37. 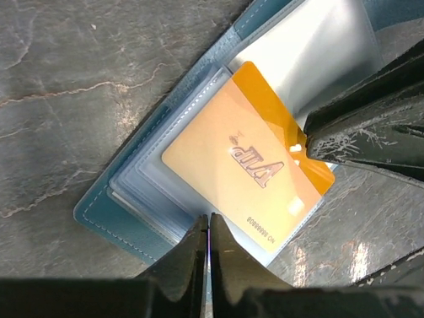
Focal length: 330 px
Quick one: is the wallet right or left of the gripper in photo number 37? right
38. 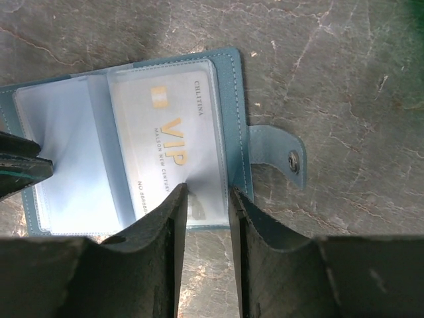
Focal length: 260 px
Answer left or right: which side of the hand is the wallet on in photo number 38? left
